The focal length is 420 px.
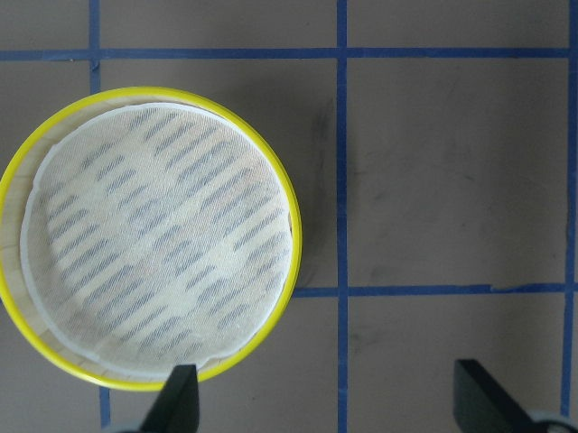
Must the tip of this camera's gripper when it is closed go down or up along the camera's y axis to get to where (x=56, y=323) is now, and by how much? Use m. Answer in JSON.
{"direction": "down", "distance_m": 0.025}

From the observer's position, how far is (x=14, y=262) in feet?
1.028

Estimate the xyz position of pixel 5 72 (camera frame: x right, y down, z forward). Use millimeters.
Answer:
(-280, -137, 401)

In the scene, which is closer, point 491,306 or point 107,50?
point 107,50

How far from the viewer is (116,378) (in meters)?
0.306

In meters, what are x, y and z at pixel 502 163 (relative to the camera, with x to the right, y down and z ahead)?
(0.211, -0.051, 0.422)

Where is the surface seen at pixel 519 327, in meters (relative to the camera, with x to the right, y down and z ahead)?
(0.235, 0.118, 0.434)

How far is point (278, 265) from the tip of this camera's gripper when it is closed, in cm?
17.3

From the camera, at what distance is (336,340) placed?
430 mm

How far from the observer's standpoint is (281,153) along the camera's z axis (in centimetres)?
41.5

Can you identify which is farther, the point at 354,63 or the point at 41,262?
the point at 354,63

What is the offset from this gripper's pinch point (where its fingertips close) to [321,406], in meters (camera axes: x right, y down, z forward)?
(0.017, 0.141, 0.274)

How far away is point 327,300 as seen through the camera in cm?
42.7

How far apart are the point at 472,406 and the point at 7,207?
32.4 centimetres

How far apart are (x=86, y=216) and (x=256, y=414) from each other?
0.862 ft

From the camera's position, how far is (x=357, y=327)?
1.409 feet

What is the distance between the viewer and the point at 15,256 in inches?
12.40

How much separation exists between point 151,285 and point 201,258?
4.6cm

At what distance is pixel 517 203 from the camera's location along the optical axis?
0.425 m

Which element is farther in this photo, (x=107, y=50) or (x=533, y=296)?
(x=533, y=296)

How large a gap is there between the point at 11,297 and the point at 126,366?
0.322ft

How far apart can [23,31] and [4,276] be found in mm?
247

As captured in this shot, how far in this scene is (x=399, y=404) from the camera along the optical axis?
1.430 feet

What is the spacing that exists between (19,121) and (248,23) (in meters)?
0.243

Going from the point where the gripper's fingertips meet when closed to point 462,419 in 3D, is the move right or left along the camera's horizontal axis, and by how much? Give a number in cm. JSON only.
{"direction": "right", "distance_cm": 4.5}
